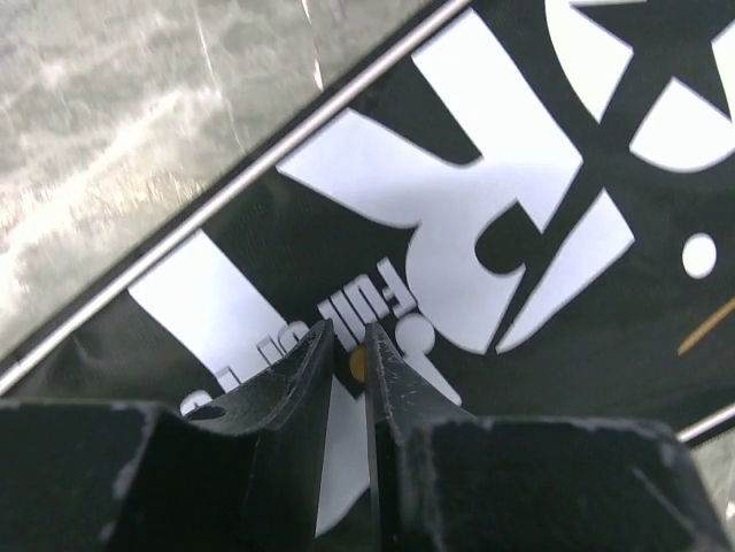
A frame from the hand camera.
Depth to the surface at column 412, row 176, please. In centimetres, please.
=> Roughly 16 centimetres
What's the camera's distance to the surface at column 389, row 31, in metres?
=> Roughly 0.16 metres
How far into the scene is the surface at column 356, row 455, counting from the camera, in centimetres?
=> Roughly 17 centimetres
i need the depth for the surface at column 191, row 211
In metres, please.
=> Roughly 0.15 metres
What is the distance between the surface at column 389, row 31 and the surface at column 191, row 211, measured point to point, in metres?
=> Roughly 0.09 metres
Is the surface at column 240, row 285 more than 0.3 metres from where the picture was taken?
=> No
